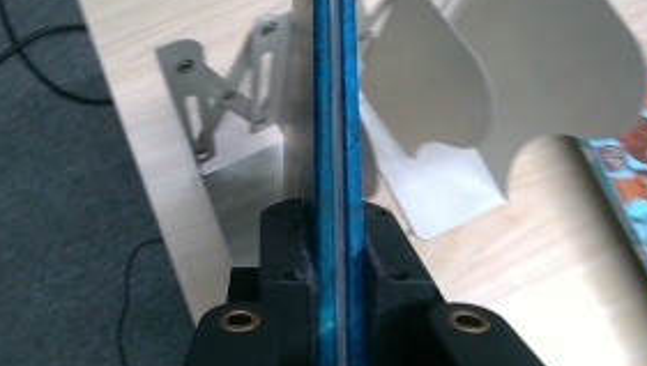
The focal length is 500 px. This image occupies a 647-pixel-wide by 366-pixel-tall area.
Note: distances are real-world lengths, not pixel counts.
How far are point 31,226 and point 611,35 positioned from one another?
3.442ft

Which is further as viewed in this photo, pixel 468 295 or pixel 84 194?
pixel 84 194

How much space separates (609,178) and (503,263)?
102 mm

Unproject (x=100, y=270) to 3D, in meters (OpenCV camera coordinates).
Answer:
(-0.459, 0.179, 0.980)

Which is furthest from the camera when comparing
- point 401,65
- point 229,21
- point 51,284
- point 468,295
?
point 51,284

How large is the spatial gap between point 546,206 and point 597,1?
192 millimetres

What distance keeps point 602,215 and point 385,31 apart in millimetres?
248

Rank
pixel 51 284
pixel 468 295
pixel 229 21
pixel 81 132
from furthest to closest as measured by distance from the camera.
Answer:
pixel 81 132
pixel 51 284
pixel 229 21
pixel 468 295

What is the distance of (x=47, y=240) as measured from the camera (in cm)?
98.2

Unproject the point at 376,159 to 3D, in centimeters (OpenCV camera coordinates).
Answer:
(4.2, -1.8, 41.7)

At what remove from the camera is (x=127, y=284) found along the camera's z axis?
38.63 inches

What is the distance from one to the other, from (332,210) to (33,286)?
1.065 metres

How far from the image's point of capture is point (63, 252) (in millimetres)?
980

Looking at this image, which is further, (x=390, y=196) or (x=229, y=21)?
(x=229, y=21)

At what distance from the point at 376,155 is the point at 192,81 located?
0.622 ft

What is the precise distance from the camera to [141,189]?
3.428ft

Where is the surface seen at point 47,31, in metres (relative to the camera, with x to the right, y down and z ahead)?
(-0.644, -0.355, 1.124)

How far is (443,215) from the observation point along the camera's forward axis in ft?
1.346

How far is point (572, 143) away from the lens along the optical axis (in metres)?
0.452

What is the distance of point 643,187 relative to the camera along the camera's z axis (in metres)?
0.406

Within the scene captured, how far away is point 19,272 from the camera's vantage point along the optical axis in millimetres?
953

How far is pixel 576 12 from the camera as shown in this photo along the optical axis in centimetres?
29.5
